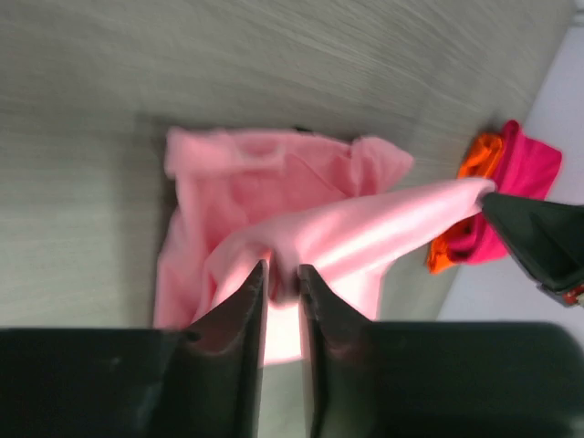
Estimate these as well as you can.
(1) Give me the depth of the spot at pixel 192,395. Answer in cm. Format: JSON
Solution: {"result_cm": 4.1}
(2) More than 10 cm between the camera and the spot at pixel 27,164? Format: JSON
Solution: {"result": true}
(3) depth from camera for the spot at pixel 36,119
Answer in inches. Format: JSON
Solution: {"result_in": 5.7}
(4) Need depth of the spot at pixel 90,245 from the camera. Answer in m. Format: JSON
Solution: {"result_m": 0.180}
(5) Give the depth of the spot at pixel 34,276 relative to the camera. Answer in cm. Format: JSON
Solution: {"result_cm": 16.8}
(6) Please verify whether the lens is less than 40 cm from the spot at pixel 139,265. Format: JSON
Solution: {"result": true}
